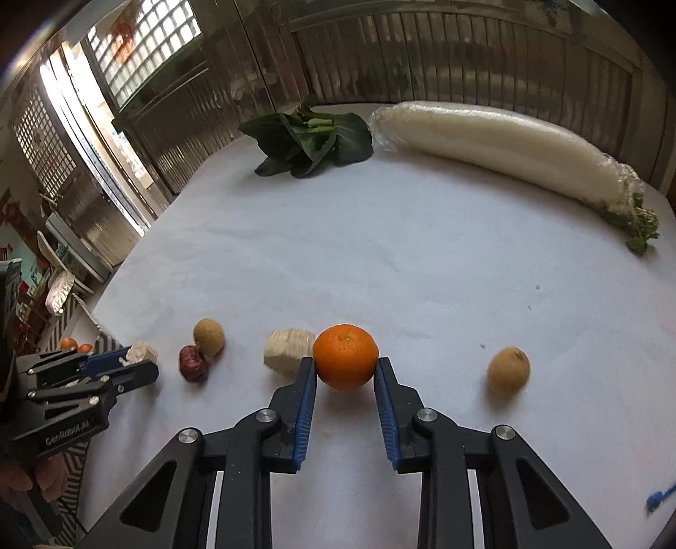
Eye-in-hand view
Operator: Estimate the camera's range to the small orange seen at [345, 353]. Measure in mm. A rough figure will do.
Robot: By my estimate, the small orange seen at [345, 353] is 111 mm from the camera.
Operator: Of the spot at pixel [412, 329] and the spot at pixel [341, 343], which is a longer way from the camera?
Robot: Of the spot at pixel [412, 329] and the spot at pixel [341, 343], the more distant from the viewpoint is the spot at pixel [412, 329].
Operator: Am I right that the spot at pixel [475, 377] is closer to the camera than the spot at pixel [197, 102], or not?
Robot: Yes.
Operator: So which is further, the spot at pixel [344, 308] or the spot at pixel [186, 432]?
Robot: Out of the spot at pixel [344, 308] and the spot at pixel [186, 432], the one further from the camera is the spot at pixel [344, 308].
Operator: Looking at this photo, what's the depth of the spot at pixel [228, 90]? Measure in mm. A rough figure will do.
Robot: Measured from the camera, the spot at pixel [228, 90] is 423 mm away.
